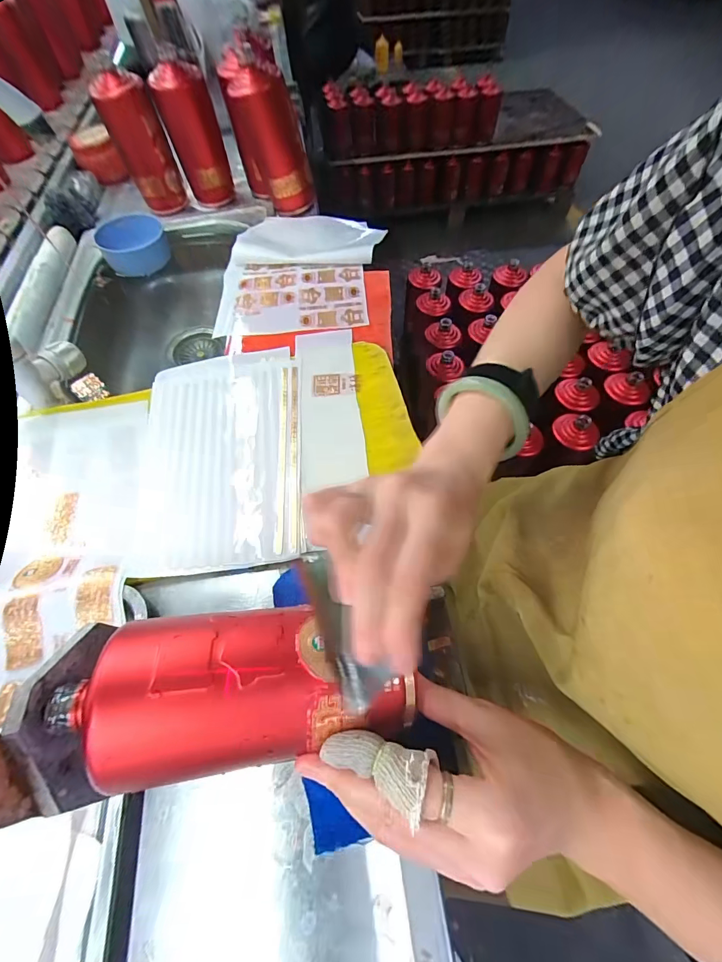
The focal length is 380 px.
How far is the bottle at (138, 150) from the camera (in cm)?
63.2
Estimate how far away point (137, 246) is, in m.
0.621
